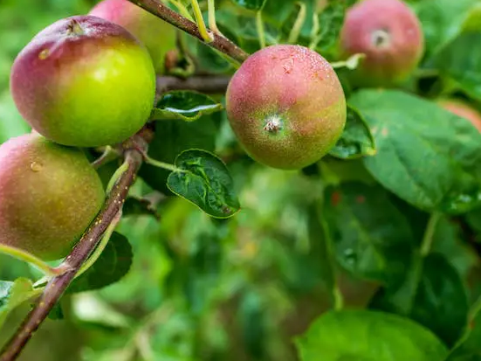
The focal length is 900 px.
Depth reading at the tree branch at (81, 247)?
312mm.

Give the 3D distance separating the tree branch at (81, 247) and the unripe apple at (84, 82).
57mm.

So how far away from us is the unripe apple at (84, 82) in this picture?
307mm.

Need the closer of the spot at (246, 26) and the spot at (24, 165) to the camera.
The spot at (24, 165).

